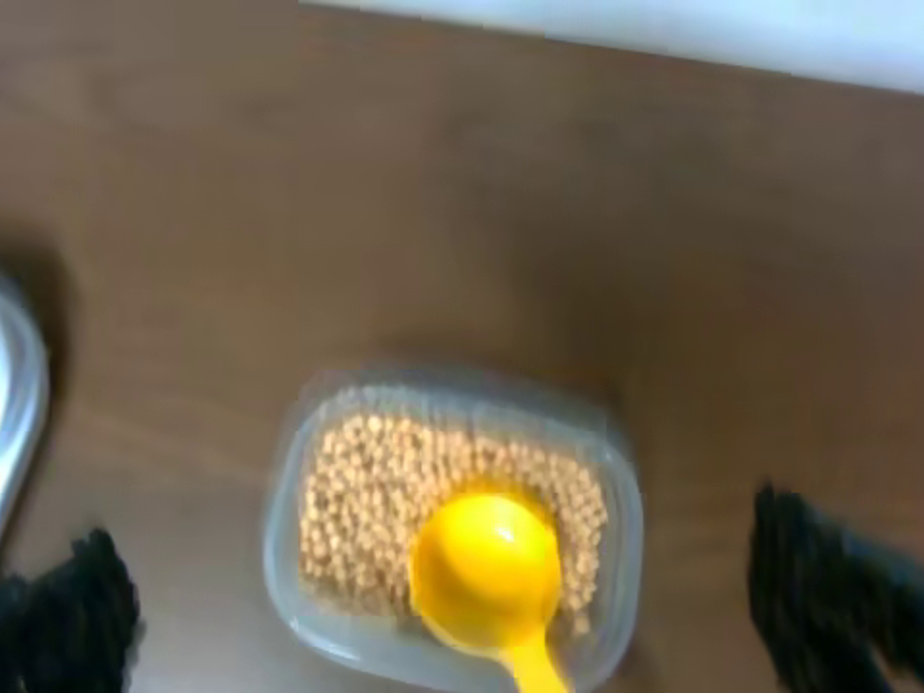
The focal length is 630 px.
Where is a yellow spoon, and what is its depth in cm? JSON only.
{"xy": [484, 557], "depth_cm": 27.9}
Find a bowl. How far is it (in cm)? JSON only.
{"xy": [385, 647], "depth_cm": 26.5}
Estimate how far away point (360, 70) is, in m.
0.435
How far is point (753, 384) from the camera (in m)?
0.369
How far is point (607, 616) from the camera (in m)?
0.267
